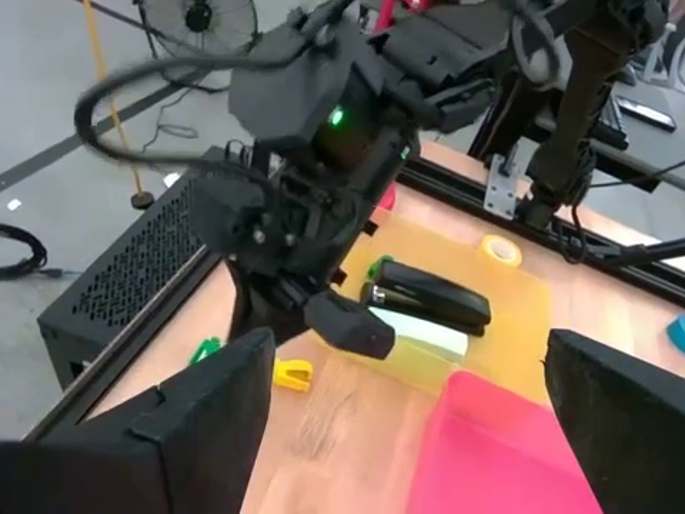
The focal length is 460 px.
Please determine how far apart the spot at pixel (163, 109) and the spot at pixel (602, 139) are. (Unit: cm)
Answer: 197.4
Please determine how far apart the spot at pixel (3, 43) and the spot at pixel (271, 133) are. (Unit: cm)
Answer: 273.6
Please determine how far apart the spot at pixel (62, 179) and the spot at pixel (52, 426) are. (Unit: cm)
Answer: 165.2
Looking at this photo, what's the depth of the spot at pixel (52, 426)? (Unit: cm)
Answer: 36.2
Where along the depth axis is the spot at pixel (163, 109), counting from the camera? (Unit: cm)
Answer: 224.5
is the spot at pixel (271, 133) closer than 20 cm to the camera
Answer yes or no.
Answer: No
